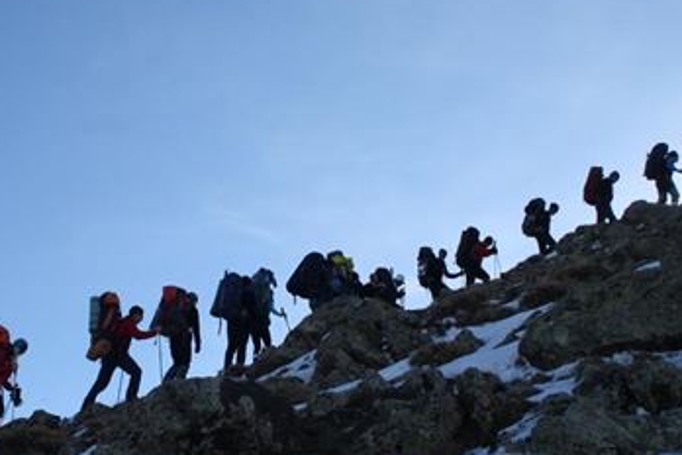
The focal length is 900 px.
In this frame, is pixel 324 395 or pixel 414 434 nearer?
pixel 414 434

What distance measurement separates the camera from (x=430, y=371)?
12.5 meters

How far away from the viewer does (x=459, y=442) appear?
36.6ft

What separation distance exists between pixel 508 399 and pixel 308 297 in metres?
12.7

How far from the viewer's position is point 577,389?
11.9m

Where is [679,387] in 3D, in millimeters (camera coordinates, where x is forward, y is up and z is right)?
(11157, -1904, 3982)

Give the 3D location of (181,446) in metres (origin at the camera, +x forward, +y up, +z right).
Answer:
(11.80, -2.93, -2.14)

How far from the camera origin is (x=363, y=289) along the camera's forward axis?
27.0m

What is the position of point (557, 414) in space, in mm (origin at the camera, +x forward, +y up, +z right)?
(9934, -2016, 2302)

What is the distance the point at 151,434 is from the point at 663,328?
7580 millimetres

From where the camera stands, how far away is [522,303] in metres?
18.9

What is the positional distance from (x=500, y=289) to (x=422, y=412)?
11326 mm

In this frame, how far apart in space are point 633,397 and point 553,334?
113 inches

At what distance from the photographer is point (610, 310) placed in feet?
47.2

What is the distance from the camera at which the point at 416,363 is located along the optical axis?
52.7 feet

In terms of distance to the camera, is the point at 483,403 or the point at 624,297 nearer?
the point at 483,403

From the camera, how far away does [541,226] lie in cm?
2871

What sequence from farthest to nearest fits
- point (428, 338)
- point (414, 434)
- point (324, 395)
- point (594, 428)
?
point (428, 338) > point (324, 395) > point (414, 434) > point (594, 428)

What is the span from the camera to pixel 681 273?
14.4 m

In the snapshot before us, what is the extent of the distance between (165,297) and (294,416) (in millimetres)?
5069

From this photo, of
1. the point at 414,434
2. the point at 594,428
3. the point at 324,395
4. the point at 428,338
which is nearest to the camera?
the point at 594,428

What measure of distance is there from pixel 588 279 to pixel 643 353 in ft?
24.2

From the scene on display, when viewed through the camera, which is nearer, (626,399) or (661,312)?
(626,399)
